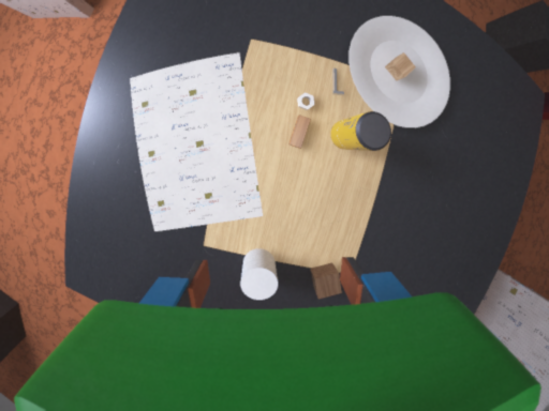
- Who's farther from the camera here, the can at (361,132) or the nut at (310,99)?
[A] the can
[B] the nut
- B
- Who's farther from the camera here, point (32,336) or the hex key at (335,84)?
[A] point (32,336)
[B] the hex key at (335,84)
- A
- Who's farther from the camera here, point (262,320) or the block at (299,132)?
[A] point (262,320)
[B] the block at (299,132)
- B
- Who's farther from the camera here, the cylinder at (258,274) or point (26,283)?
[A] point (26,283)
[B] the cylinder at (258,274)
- A
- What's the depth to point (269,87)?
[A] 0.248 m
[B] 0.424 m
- B
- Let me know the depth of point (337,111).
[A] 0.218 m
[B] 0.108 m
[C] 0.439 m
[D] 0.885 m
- C
